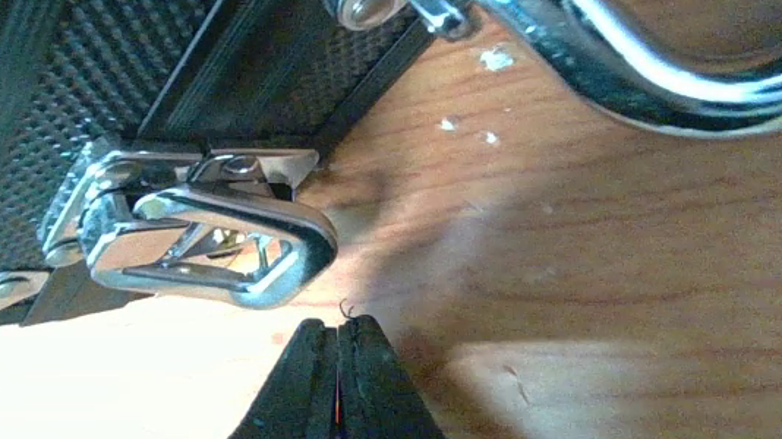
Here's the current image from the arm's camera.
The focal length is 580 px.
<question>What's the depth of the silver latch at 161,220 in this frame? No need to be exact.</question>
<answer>around 8 cm</answer>
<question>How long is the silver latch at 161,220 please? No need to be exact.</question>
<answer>around 4 cm</answer>
